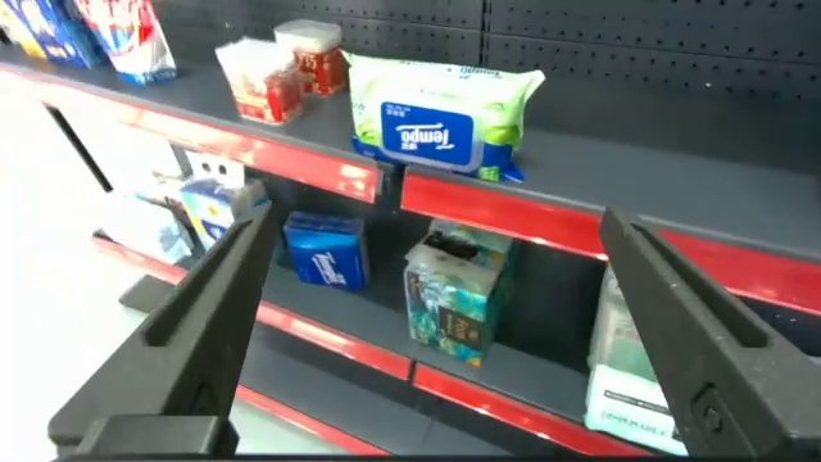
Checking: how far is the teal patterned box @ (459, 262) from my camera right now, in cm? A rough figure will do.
61cm
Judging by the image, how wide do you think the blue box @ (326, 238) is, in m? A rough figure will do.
0.14m
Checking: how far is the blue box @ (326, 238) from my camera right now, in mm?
726mm
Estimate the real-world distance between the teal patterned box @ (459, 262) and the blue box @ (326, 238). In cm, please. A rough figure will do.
25cm
